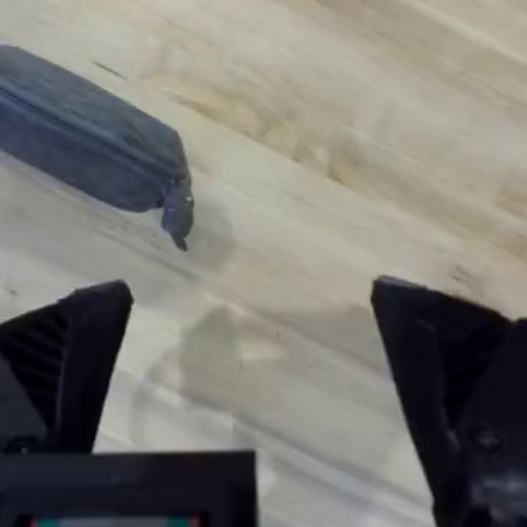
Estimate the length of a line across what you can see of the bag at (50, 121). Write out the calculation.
Actual size ≈ 8.2 cm
Edges: (28, 163), (76, 74)
Size in pixels = √((76 - 28)² + (163 - 74)²) = 101 px
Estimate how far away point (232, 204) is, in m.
0.469
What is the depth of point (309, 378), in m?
0.458
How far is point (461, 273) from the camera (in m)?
0.475
